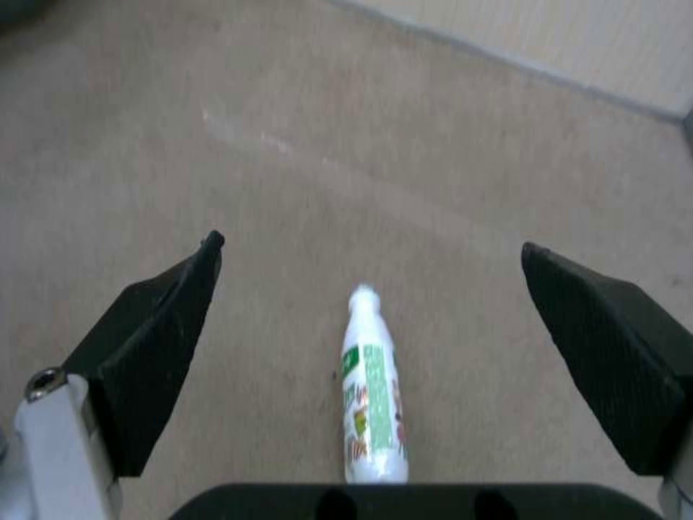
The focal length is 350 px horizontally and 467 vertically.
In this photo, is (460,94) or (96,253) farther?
(460,94)

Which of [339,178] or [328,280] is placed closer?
[328,280]

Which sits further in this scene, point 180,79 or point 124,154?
point 180,79

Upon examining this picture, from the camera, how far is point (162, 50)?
540 mm

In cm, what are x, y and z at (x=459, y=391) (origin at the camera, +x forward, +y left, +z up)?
(31.7, -10.1, -8.6)

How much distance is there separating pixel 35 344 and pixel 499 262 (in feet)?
1.474

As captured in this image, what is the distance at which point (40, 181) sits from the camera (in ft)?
1.239

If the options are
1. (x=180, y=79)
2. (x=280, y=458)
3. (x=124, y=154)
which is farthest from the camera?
(x=180, y=79)

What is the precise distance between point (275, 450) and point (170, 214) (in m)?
0.224

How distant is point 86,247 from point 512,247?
18.05 inches

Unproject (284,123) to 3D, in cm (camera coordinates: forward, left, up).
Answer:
(48.4, 8.6, 14.3)

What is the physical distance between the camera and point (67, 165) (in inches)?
15.55

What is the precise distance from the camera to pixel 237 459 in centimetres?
26.6

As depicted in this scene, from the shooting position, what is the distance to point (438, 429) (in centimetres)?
29.7

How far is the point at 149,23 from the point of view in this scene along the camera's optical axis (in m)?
0.574

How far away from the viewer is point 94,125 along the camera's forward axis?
0.434 m

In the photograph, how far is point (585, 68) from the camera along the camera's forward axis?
26.85 inches

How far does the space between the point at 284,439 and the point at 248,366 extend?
0.058 m

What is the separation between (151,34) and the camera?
1.837 feet

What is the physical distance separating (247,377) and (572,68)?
0.750 metres

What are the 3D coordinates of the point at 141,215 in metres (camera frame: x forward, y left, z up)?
(0.372, 0.218, 0.038)

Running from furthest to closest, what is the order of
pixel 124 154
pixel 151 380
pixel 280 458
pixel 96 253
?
1. pixel 124 154
2. pixel 96 253
3. pixel 280 458
4. pixel 151 380

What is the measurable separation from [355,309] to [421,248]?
0.425ft
